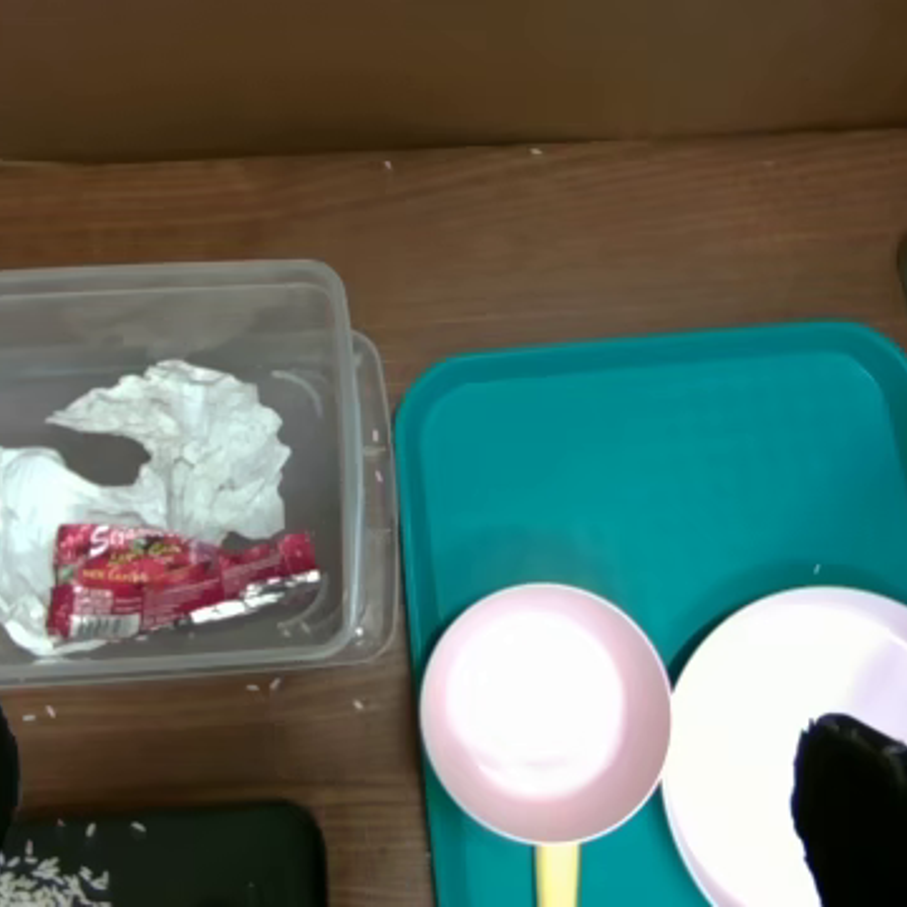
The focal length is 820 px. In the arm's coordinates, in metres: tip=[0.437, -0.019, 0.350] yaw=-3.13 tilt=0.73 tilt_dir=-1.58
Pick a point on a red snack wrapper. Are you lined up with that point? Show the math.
Red snack wrapper: pixel (144, 580)
Where the gripper would land if lowered vertically: (395, 701)
Offset right in the picture ≈ -0.129 m
Offset up in the picture ≈ 0.059 m
Picture right, in the arm's axes = (cos(yaw), sin(yaw)) = (cos(-3.13), sin(-3.13)) = (-1.000, -0.012)
Picture up, in the arm's axes = (-sin(yaw), cos(yaw)) = (0.012, -1.000)
Move = offset right × picture right + offset up × picture up = -0.129 × (-1.000, -0.012) + 0.059 × (0.012, -1.000) = (0.130, -0.057) m
New position = tip + move = (0.437, -0.019) + (0.130, -0.057) = (0.567, -0.076) m
Length of the move = √(0.130² + (-0.057)²) = 0.142 m
Lined up (within 0.02 m)? 0.142 ≥ 0.02, so no
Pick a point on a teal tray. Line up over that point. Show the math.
Teal tray: pixel (689, 474)
Where the gripper would land if lowered vertically: (395, 701)
Offset right in the picture ≈ 0.165 m
Offset up in the picture ≈ 0.125 m
Picture right, in the arm's axes = (cos(yaw), sin(yaw)) = (cos(-3.13), sin(-3.13)) = (-1.000, -0.012)
Picture up, in the arm's axes = (-sin(yaw), cos(yaw)) = (0.012, -1.000)
Move = offset right × picture right + offset up × picture up = 0.165 × (-1.000, -0.012) + 0.125 × (0.012, -1.000) = (-0.164, -0.127) m
New position = tip + move = (0.437, -0.019) + (-0.164, -0.127) = (0.273, -0.146) m
Length of the move = √((-0.164)² + (-0.127)²) = 0.207 m
Lined up already (within 0.02 m)? 0.207 ≥ 0.02, so no
